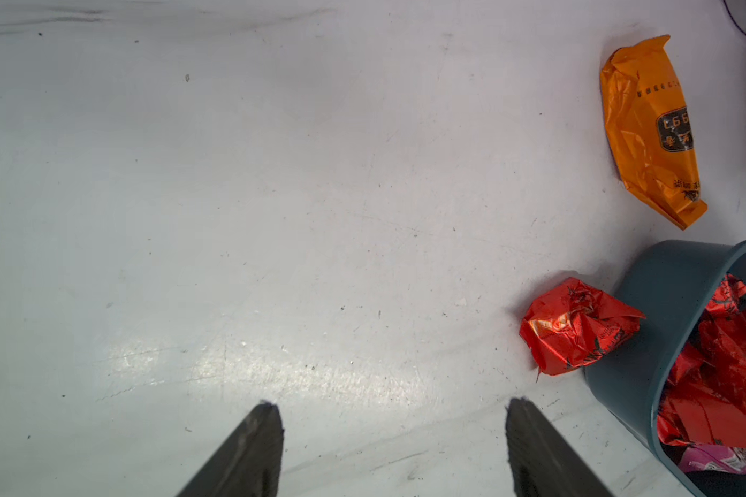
In image terms, is the pink sachet near (703, 457) left of the end effector? True or false?
=> false
Along the gripper's pointing direction, would the pink sachet near (703, 457) lie beyond a 30 centimetres advance? True or false?
=> false
As seen by the hand camera, should the hand move up or down to line up on the orange sachet near (642, 96)?
=> up
how far do I still have to push forward to be even with the red sachet near (578, 323)
I need it in centimeters. A rough figure will do.
=> 13
Estimate how far the red sachet near (578, 323) sits to the left or right of the gripper tips. I need it in centimeters. A rough figure will do.
=> 14 right
